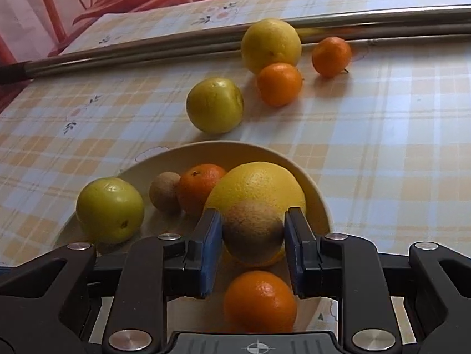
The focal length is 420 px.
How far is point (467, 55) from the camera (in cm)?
32.4
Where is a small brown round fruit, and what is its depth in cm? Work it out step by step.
Position in the image: (162, 193)
Edges: (164, 172), (164, 213)
Size in pixels = 213 - 172 = 41 px
Physical size ≈ 2.9 cm
Depth = focal length · physical size / size in pixels = 420 · 2.9 / 41 = 29.7 cm
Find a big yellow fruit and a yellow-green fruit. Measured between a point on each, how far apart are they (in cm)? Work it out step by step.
Big yellow fruit: pixel (270, 39), depth ≈ 35.5 cm
Yellow-green fruit: pixel (214, 102), depth ≈ 32.7 cm
Offset across the image ≈ 7.2 cm
Depth offset = 35.5 - 32.7 = 2.8 cm
Distance = √(offset across the image² + depth offset²) = √(7.2² + 2.8²) = 7.7 cm
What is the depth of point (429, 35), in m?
0.36
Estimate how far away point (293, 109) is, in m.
0.35
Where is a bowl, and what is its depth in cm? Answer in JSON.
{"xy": [187, 315], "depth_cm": 22.0}
